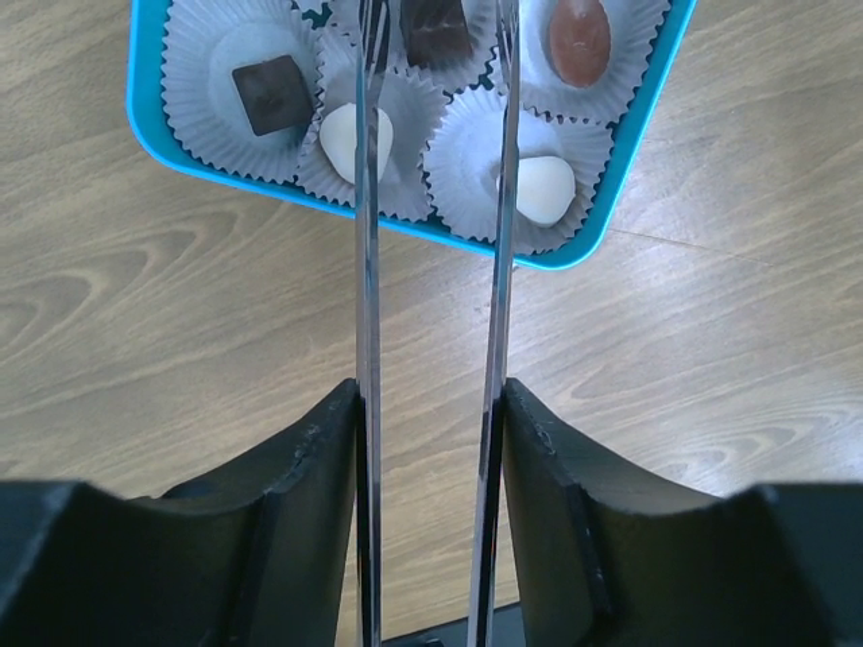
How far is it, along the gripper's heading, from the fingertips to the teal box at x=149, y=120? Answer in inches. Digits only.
4.2
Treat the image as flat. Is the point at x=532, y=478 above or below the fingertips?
below
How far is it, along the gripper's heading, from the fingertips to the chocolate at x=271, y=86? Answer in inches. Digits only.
5.4
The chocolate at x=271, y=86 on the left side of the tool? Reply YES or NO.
YES
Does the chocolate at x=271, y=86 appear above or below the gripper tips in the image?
above
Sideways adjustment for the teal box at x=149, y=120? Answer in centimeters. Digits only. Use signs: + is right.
-10.8
